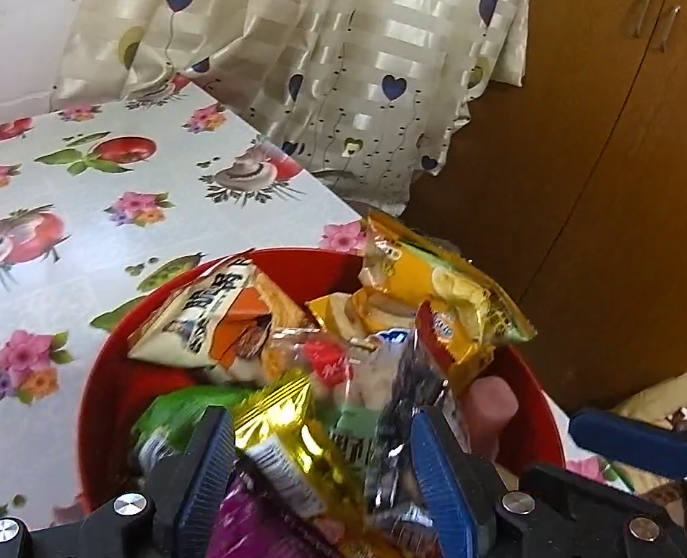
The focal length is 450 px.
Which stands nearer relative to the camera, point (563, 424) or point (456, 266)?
point (456, 266)

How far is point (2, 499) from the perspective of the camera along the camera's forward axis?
144 mm

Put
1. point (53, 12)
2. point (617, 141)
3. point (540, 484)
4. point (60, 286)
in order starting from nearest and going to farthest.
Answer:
point (540, 484) < point (60, 286) < point (53, 12) < point (617, 141)

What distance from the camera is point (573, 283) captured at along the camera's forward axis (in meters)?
0.855

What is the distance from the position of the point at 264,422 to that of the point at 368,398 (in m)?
0.044

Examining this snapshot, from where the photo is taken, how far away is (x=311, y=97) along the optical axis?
0.714m

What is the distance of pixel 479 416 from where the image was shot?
20.0 cm

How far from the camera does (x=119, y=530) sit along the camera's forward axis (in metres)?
0.063

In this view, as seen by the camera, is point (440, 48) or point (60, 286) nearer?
point (60, 286)

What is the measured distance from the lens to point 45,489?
0.514ft

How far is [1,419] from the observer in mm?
174

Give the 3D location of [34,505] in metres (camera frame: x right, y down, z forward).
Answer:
(-0.143, 0.103, 0.149)

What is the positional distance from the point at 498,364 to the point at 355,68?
0.659 metres

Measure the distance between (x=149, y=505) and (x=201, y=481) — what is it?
0.046ft

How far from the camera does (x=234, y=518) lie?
5.29 inches

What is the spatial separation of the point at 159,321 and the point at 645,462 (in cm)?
20.5

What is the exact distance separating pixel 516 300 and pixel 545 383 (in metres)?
0.218

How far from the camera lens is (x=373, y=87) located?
2.464 ft

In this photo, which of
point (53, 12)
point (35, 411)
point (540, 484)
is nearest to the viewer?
point (540, 484)

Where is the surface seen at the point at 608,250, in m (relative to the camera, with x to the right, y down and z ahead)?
(0.531, -0.063, 0.777)

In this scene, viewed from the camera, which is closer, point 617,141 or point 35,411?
point 35,411

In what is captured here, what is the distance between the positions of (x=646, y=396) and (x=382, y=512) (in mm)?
860

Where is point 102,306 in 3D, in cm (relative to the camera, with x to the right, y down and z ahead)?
(-15.0, 1.6, 25.0)
